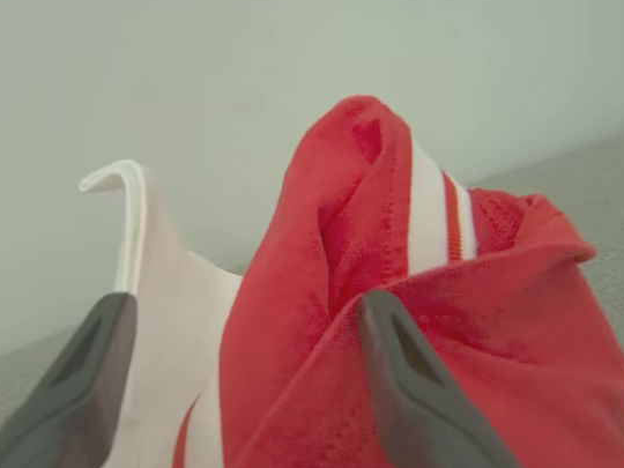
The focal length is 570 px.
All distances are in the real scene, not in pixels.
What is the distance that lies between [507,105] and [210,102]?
11.85 inches

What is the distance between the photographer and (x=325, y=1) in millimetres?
431

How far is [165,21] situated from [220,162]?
0.107 meters

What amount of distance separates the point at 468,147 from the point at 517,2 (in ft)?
0.416

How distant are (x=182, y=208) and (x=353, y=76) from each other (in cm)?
17.2

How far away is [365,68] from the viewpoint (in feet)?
1.548

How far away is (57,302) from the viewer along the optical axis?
41.5cm

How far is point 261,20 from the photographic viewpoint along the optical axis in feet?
1.358

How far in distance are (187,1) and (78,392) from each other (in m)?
0.353

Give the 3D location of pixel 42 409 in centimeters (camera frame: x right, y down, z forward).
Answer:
(-3.8, 2.5, 7.6)

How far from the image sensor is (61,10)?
34.6 centimetres

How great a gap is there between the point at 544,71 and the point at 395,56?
0.181 metres

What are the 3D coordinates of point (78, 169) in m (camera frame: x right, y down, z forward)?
(-0.161, -0.045, 0.387)

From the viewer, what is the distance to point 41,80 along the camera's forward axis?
1.162 feet

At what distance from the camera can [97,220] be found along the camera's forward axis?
40.8 cm

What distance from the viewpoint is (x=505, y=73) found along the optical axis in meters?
0.548

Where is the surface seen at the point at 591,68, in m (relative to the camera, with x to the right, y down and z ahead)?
(0.279, -0.165, 0.602)

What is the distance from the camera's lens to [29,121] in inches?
14.13
